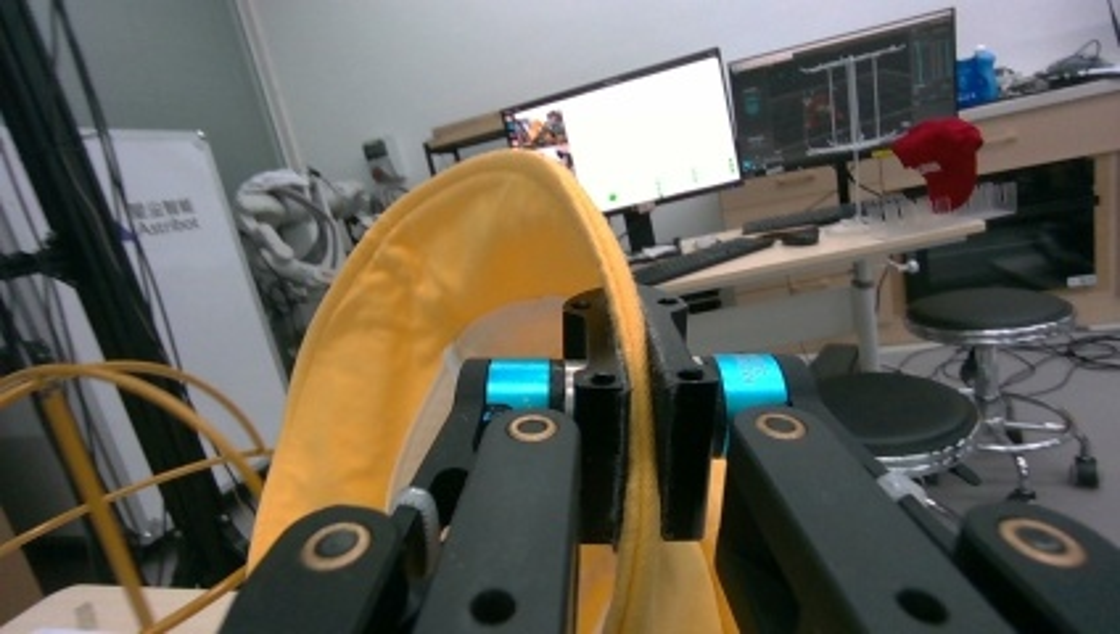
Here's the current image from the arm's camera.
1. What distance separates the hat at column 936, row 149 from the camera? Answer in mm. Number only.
1199
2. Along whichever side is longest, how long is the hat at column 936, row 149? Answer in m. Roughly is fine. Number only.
0.18
